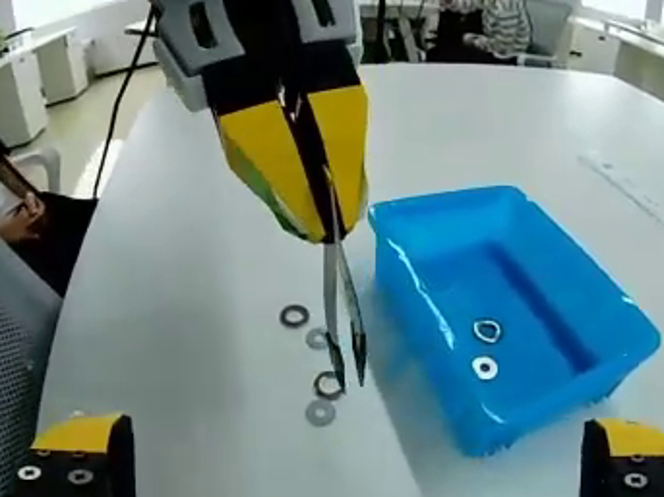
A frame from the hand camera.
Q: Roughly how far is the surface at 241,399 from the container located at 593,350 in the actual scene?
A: Taking depth into account, the surface at 241,399 and the container located at 593,350 are 8.5 in apart.
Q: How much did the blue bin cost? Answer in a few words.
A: Can't tell from the photo.
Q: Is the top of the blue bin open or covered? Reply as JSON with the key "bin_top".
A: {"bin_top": "open"}
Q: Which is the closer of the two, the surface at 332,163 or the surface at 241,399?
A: Of the surface at 241,399 and the surface at 332,163, the one nearer the lens is the surface at 332,163.
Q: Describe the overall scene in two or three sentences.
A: A yellow and black gripper holding or ending in thin metal tweezer-like tips points down at a white table where several small ring-shaped washers lie. To the right is a blue plastic bin with two more small ring-shaped pieces inside. In the background is a bright room with other white furniture, and parts of people can be seen.
